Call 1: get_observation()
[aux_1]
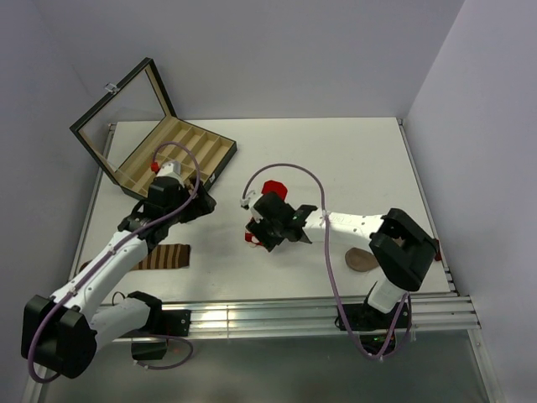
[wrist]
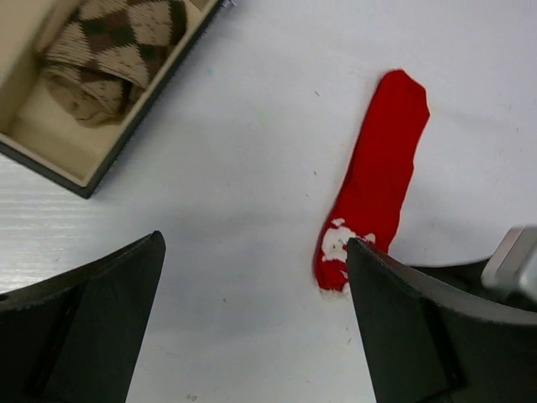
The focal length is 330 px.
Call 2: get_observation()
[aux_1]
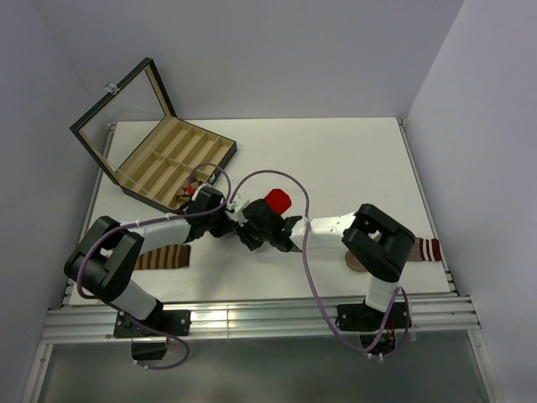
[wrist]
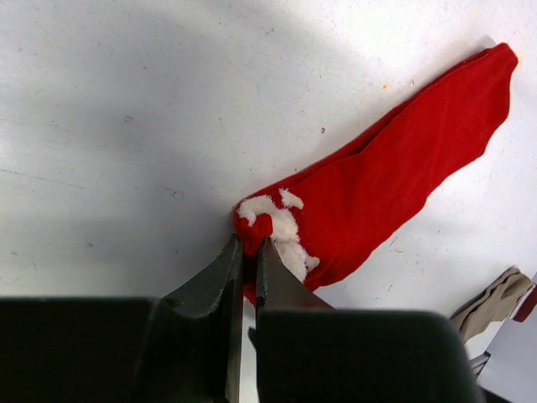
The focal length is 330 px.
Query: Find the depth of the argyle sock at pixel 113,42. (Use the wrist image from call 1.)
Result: 0.187 m
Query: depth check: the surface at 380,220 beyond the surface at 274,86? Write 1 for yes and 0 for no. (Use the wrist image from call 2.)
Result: 1
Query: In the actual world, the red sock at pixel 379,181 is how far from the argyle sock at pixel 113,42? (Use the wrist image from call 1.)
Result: 0.266 m
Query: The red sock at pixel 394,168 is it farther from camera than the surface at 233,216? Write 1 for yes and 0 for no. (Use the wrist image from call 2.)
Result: 1
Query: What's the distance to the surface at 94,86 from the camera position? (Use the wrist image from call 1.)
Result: 0.193 m
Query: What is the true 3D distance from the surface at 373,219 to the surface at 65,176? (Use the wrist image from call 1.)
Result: 0.272 m
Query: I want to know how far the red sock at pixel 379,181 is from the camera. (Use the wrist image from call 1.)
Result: 0.342 m
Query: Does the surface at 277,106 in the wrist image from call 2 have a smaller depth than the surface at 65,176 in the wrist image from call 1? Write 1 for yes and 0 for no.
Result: 1
